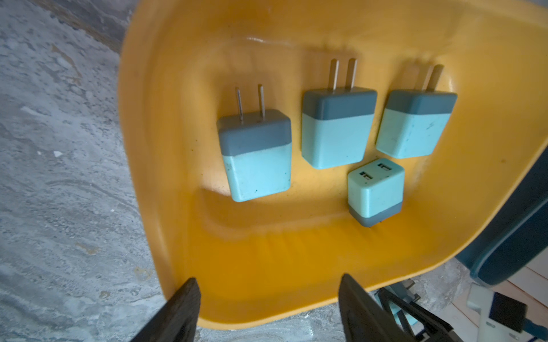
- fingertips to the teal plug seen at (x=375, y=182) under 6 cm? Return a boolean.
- false
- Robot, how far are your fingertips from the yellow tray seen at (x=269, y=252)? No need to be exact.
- approximately 0.06 m
